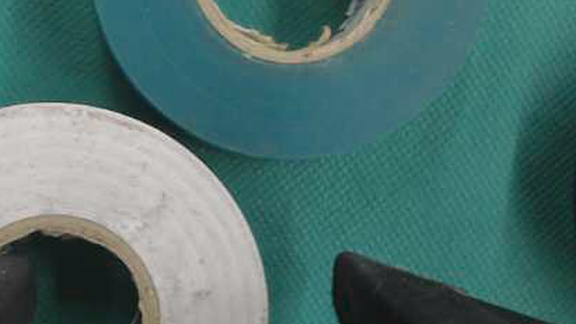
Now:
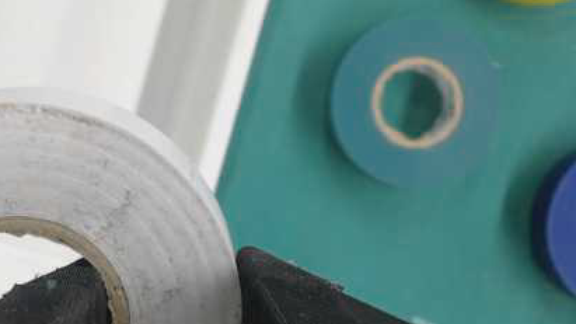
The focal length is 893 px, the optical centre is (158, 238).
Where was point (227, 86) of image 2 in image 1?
out of view
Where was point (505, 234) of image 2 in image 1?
[521, 239]
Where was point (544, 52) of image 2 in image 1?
out of view
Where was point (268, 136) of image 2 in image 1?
out of view
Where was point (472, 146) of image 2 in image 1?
[435, 48]
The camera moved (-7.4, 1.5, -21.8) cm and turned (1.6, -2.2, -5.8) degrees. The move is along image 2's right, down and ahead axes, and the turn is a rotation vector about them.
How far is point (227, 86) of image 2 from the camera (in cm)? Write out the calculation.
In image 1: out of view, so can't triangulate
Depth ≈ 36.2 cm
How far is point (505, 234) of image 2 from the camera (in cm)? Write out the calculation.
In image 1: (521, 239)
Lens distortion: small
Without the rotation = (521, 239) rotated by (-1.6, 2.2, 5.8) degrees = (559, 303)
Shift in y = 303 - 234 = 69 px
Pixels from centre = 303 - 238 = 65 px
Depth = (focal length · move down - pixels from centre · move ahead) / shift = (893 · 1.5 - 65 · (-21.8)) / 69 = (1339.5 - (-1417)) / 69 = 2756.5 / 69 = 39.9 cm
